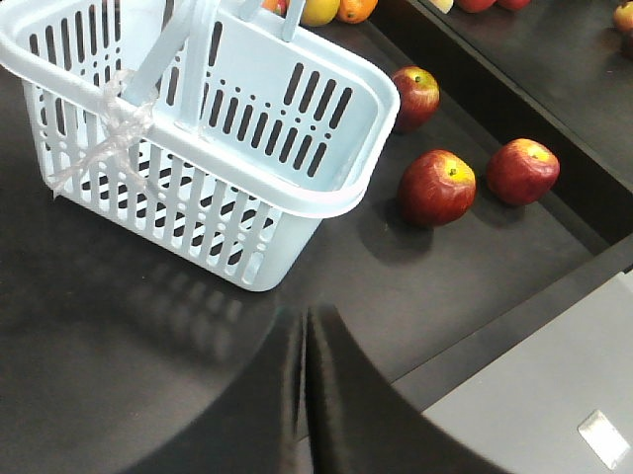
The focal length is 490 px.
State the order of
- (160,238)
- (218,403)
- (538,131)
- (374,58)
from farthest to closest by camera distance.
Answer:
(374,58)
(538,131)
(160,238)
(218,403)

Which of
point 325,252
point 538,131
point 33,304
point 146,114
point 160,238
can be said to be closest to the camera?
point 146,114

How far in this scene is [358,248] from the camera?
0.494 meters

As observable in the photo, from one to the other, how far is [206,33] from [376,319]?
0.952 ft

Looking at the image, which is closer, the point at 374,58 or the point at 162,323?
the point at 162,323

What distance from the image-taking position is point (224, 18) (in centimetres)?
42.9

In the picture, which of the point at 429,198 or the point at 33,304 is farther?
the point at 429,198

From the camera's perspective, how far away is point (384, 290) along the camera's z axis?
46.9cm

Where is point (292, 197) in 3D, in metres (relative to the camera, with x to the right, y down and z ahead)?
(-0.008, -0.014, 0.292)

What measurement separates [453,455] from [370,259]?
0.432 m

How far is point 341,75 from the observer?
1.393 feet

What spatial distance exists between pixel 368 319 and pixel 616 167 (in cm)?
42.5

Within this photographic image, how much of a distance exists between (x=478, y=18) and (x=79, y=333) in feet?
2.974

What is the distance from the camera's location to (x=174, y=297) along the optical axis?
39.1cm

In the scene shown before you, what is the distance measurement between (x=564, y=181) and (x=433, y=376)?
0.443m

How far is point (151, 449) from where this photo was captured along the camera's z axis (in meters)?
0.316

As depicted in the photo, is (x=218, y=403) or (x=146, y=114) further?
(x=146, y=114)

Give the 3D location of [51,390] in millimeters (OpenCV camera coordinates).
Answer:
(-165, 110, 319)

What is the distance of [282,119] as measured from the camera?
473 millimetres

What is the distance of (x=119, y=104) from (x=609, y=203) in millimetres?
602

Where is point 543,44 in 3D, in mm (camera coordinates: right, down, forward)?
(454, -341, 932)

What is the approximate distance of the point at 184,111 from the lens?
28.6cm

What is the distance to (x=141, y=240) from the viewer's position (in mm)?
416
